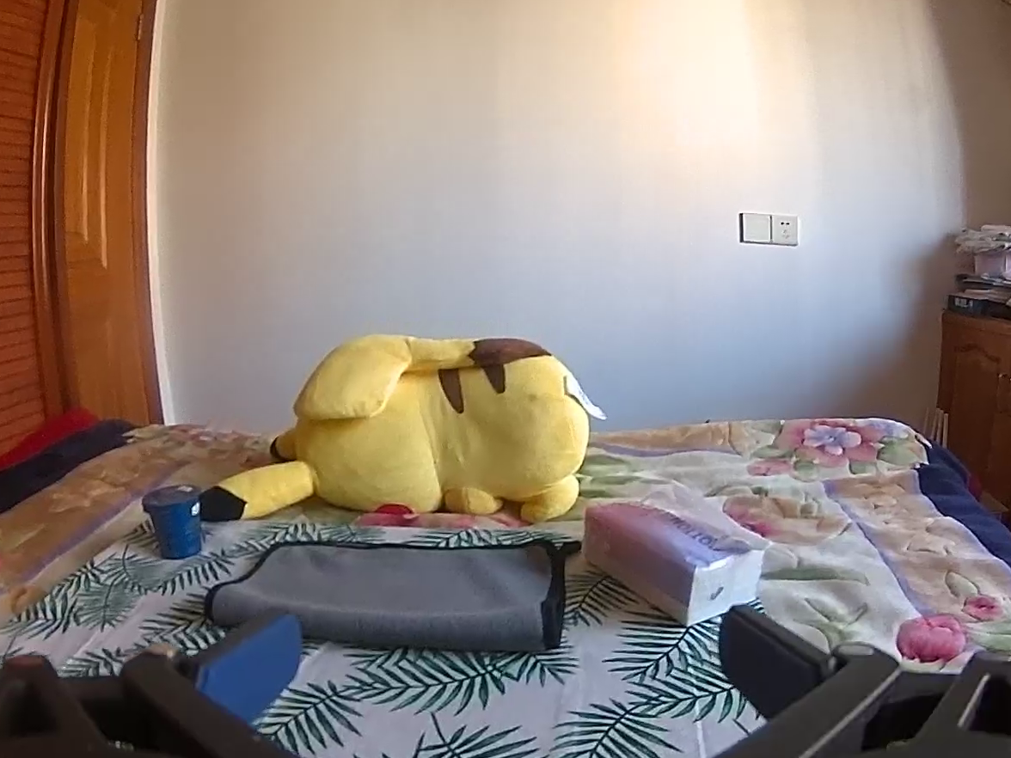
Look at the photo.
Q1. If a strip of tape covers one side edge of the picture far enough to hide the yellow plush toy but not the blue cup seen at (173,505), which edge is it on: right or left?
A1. right

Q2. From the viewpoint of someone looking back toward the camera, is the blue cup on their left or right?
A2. right

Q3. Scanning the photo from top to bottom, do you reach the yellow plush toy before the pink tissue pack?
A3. yes

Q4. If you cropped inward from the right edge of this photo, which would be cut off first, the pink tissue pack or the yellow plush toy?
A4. the pink tissue pack

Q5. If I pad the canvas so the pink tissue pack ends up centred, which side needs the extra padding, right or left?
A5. right

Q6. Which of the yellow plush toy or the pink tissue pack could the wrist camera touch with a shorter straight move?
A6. the pink tissue pack

